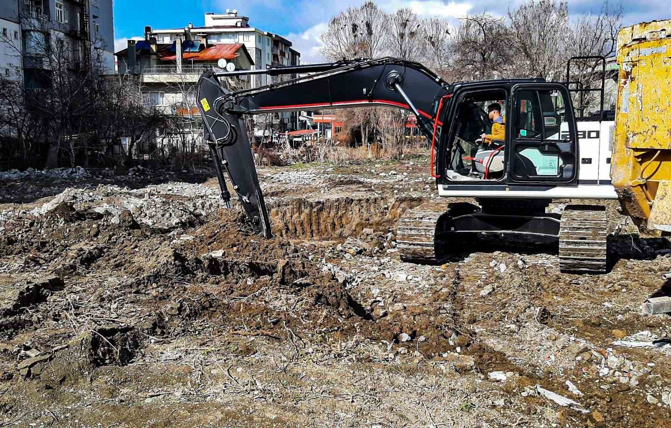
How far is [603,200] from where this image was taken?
7.59 m

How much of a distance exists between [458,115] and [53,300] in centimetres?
513

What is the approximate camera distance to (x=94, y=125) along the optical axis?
20156mm

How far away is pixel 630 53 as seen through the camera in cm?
461

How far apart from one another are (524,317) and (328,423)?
292 cm

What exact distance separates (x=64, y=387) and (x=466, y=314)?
3.85 meters

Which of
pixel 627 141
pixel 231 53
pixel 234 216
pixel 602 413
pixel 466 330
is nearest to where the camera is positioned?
pixel 602 413

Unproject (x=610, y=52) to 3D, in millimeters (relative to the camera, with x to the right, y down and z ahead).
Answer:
(3898, -2292, 8430)

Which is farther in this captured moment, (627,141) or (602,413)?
(627,141)

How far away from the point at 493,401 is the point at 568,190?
387 cm

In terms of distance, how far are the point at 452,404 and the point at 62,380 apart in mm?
2822

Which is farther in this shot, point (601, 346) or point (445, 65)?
point (445, 65)

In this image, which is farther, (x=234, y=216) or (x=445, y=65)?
(x=445, y=65)

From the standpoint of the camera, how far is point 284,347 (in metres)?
5.02

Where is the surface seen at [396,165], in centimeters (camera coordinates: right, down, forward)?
(215, -169, 2081)

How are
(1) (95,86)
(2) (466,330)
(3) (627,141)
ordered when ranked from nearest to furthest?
(3) (627,141)
(2) (466,330)
(1) (95,86)

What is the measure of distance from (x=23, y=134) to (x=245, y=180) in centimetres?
1426

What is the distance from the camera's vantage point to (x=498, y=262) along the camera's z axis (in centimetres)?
809

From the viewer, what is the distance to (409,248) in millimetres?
7887

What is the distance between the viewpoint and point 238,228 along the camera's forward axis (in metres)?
9.30

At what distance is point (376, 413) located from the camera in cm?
396

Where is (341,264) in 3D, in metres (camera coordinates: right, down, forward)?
(0.08, 0.70, 8.23)

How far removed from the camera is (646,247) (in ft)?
28.8
